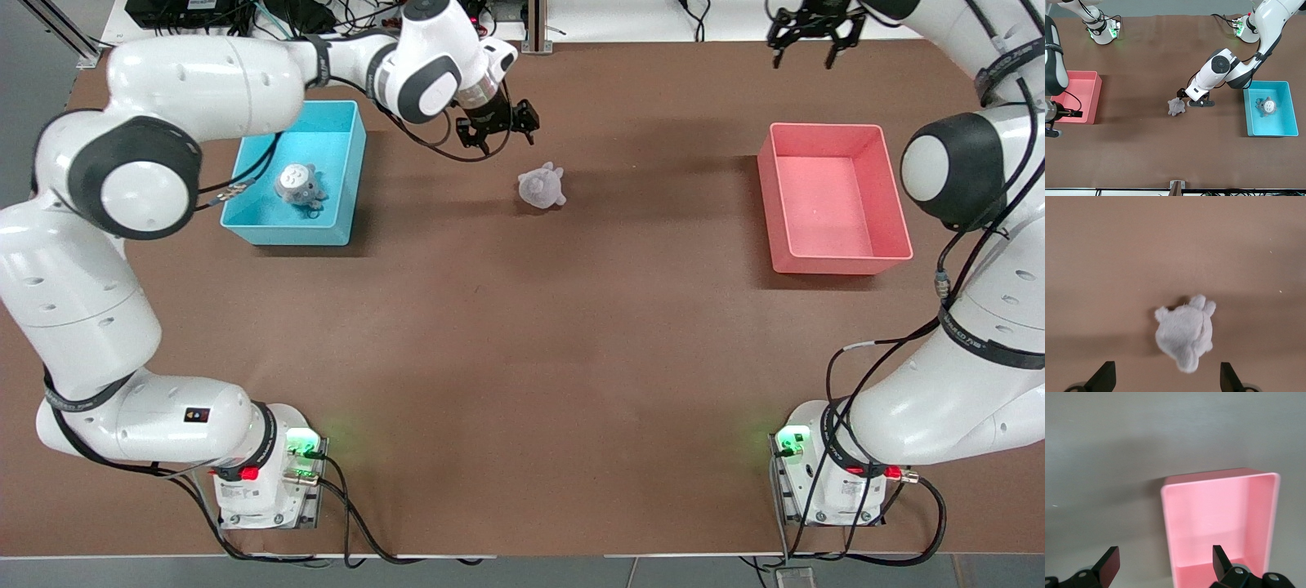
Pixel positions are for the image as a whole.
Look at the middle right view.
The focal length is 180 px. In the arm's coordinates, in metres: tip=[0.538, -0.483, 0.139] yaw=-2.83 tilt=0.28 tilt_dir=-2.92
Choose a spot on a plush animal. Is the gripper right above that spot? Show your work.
Plush animal: pixel (1185, 334)
Where the gripper would land: (1150, 333)
Gap right in the picture ≈ 0.044 m
Gap up in the picture ≈ 0.009 m
Picture right, in the arm's axes = (cos(yaw), sin(yaw)) = (cos(-2.83), sin(-2.83)) = (-0.952, -0.307)
Picture up, in the arm's axes = (-sin(yaw), cos(yaw)) = (0.307, -0.952)
Move = gap right × picture right + gap up × picture up = 0.044 × (-0.952, -0.307) + 0.009 × (0.307, -0.952) = (-0.039, -0.022) m
Target = tip + move = (0.538, -0.483) + (-0.039, -0.022) = (0.499, -0.505) m
Distance to move = √((-0.039)² + (-0.022)²) = 0.045 m
Lined up (within 0.02 m)? 0.045 ≥ 0.02, so no
